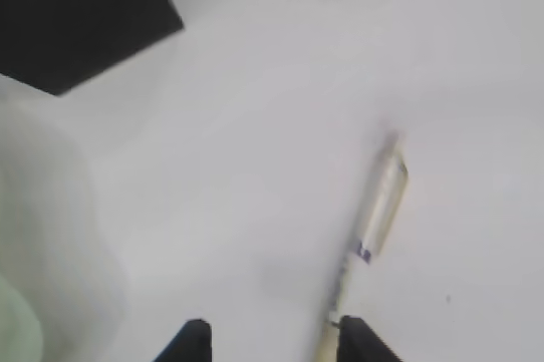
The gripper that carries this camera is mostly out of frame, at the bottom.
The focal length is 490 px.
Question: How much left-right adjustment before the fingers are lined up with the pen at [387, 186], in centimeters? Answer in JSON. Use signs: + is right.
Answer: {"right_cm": 5.2}

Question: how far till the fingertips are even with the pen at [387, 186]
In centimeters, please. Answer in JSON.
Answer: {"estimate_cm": 10.9}

